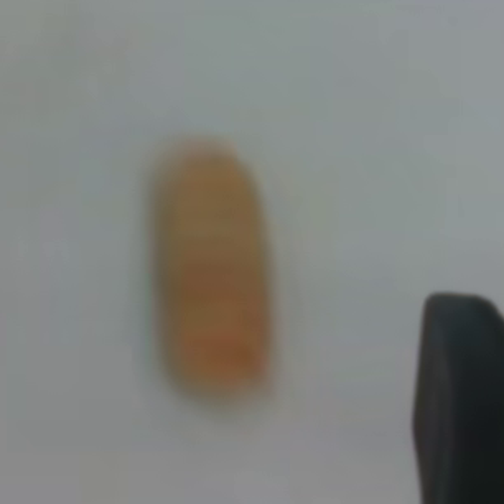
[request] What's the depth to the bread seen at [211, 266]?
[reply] 51.5 centimetres
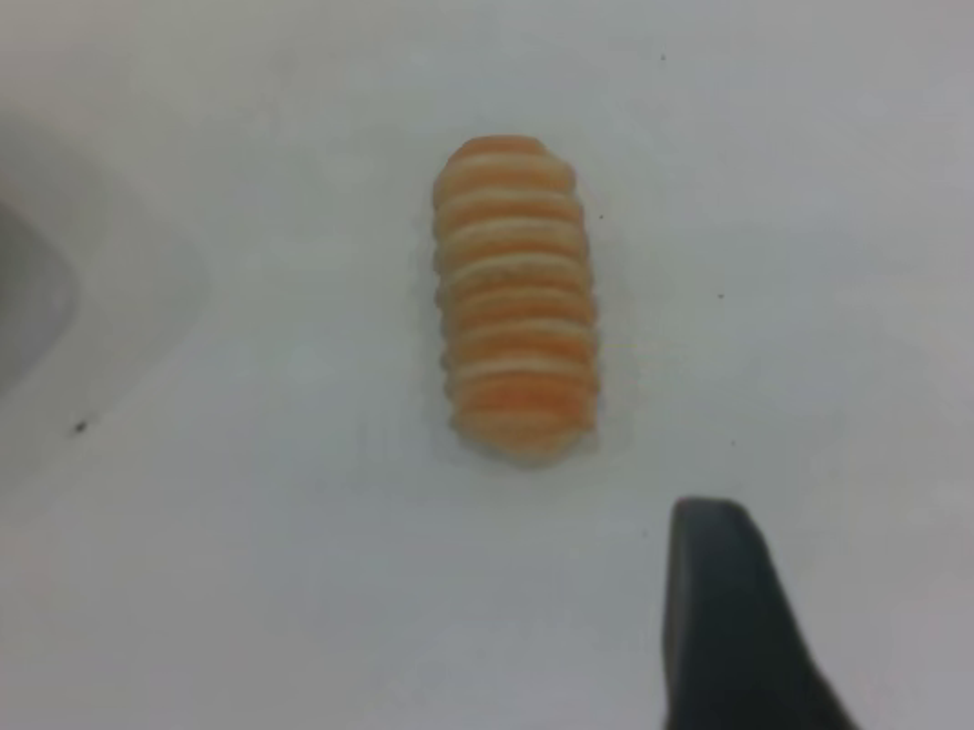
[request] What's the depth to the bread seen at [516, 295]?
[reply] 42.8 centimetres
